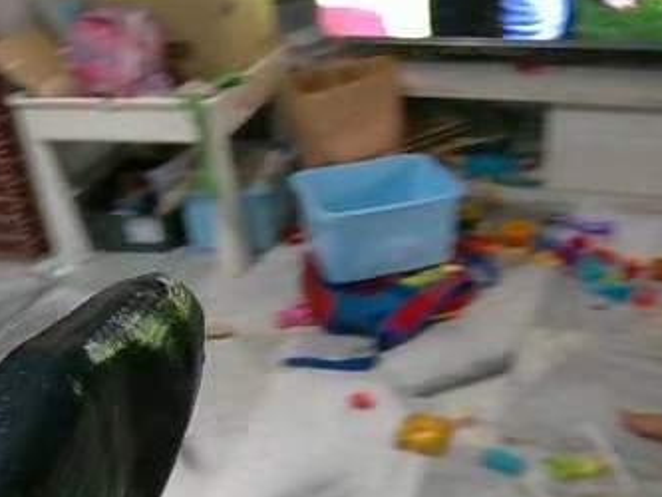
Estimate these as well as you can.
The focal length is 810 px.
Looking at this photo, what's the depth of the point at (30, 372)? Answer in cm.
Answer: From the lens, the point at (30, 372) is about 7.2 cm away.
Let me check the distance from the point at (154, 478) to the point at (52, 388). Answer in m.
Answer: From the point at (154, 478) to the point at (52, 388) it is 0.024 m.
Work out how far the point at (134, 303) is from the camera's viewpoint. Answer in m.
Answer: The estimated depth of the point at (134, 303) from the camera is 0.087 m.
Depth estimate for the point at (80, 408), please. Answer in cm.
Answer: Along the camera's viewing axis, the point at (80, 408) is 7.2 cm out.
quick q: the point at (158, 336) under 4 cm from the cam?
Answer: No
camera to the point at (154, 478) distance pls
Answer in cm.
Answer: From the viewpoint of this photo, the point at (154, 478) is 9.0 cm away.
